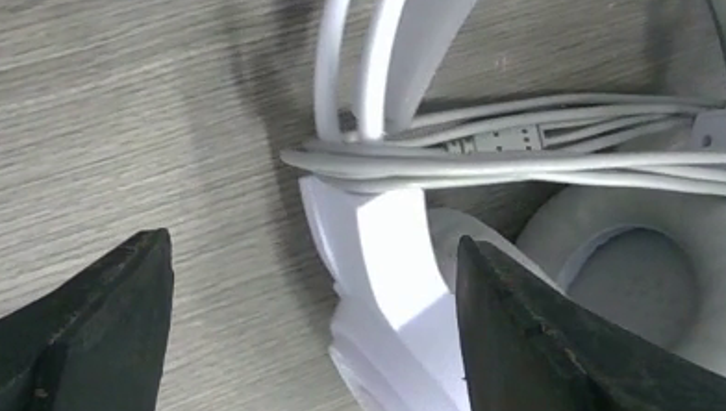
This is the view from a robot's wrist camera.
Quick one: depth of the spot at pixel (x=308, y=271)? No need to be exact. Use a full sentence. From the viewpoint of this photo, the spot at pixel (x=308, y=271) is 27 centimetres away.
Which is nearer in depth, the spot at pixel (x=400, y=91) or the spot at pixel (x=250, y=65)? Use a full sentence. Of the spot at pixel (x=400, y=91) and the spot at pixel (x=250, y=65), the camera is closer to the spot at pixel (x=400, y=91).
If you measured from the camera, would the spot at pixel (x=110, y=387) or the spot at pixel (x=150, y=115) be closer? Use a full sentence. Of the spot at pixel (x=150, y=115) and the spot at pixel (x=110, y=387), the one nearer the lens is the spot at pixel (x=110, y=387).
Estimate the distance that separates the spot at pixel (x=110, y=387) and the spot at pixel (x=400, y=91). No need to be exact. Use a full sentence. The real-world distance between the spot at pixel (x=110, y=387) and the spot at pixel (x=400, y=91) is approximately 11 centimetres.
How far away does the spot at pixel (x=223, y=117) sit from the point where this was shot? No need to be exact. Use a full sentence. Relative to the camera, the spot at pixel (x=223, y=117) sits at a depth of 23 centimetres.
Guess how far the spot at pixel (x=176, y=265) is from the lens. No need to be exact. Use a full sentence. The spot at pixel (x=176, y=265) is at a depth of 25 centimetres.
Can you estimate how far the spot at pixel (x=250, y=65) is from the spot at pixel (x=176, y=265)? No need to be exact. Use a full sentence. The distance separating the spot at pixel (x=176, y=265) and the spot at pixel (x=250, y=65) is roughly 7 centimetres.
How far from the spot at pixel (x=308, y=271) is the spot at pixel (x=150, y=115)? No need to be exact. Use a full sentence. The Euclidean distance from the spot at pixel (x=150, y=115) to the spot at pixel (x=308, y=271) measures 8 centimetres.
